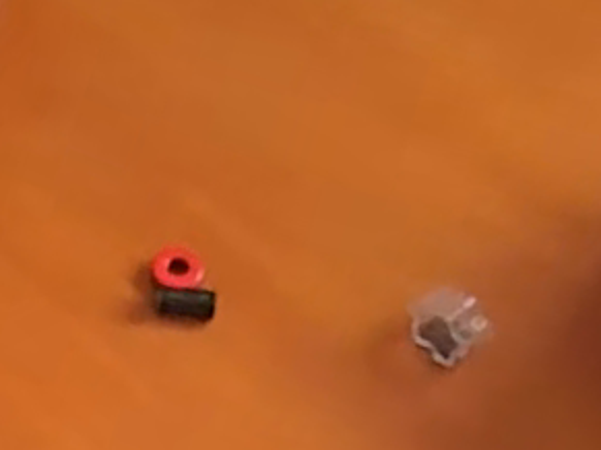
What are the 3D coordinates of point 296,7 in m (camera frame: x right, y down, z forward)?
(-0.002, -0.108, 0.662)

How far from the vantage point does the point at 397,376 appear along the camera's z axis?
1.807ft

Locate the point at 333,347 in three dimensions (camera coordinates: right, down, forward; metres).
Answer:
(0.014, 0.051, 0.554)

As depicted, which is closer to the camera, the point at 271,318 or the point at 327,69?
the point at 271,318

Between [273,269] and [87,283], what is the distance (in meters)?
0.080

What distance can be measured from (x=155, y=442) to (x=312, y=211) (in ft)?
0.436

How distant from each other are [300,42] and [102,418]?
224 mm

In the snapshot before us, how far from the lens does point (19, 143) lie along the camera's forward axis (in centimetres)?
58.9

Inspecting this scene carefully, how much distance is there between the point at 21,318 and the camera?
0.536 meters

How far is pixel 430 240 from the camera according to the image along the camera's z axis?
0.587 metres

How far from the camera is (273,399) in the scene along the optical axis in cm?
53.8

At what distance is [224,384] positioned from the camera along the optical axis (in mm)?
538

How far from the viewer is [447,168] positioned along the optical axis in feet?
2.005

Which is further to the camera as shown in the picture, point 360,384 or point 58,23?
point 58,23

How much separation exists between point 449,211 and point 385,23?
0.379 feet

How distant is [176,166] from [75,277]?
75mm

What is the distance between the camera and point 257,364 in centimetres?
54.5

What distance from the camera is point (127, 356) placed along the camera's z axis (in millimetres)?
537

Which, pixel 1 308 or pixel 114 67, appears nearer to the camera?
pixel 1 308

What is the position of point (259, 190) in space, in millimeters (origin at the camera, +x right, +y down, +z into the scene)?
(-19, -15, 592)

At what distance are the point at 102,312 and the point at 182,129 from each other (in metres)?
0.106
